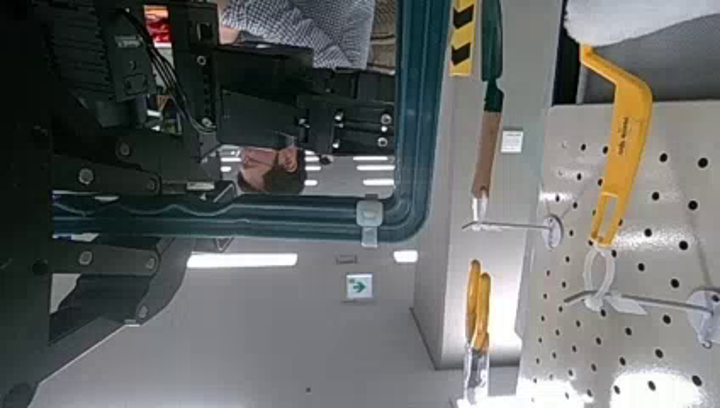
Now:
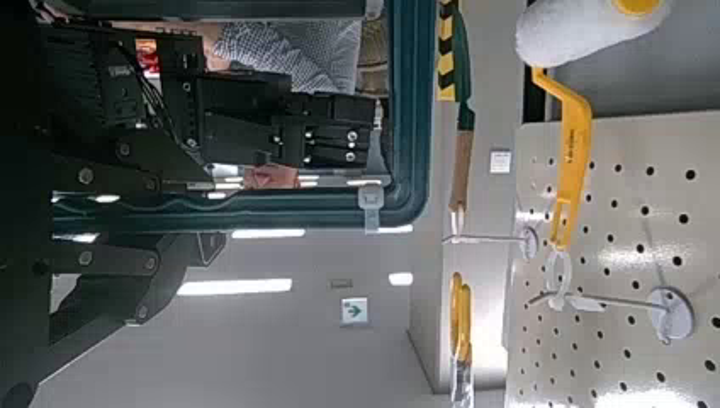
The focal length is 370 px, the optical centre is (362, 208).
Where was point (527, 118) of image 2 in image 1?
[557, 99]
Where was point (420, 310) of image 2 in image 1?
[424, 288]
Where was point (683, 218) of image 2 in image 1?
out of view
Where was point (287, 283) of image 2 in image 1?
[293, 257]
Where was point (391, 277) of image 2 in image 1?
[396, 255]
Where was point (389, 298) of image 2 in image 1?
[394, 275]
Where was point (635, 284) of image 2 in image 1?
[674, 283]
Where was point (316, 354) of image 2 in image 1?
[321, 328]
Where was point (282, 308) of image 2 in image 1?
[286, 284]
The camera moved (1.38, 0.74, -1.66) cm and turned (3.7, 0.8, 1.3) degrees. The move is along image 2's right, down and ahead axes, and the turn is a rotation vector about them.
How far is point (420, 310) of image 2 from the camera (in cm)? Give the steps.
Match in image 1: (424, 288)
Lens distortion: small
Corrected for the turn = (424, 288) rotated by (-3.7, -0.8, -1.3) degrees = (422, 312)
Disparity in x = 422 − 420 = 2 px, too small to triangulate
Depth by eye ≈ 289.1 cm
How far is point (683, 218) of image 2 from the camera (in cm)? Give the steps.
Match in image 1: out of view, so can't triangulate
Depth by eye ≈ 24.4 cm
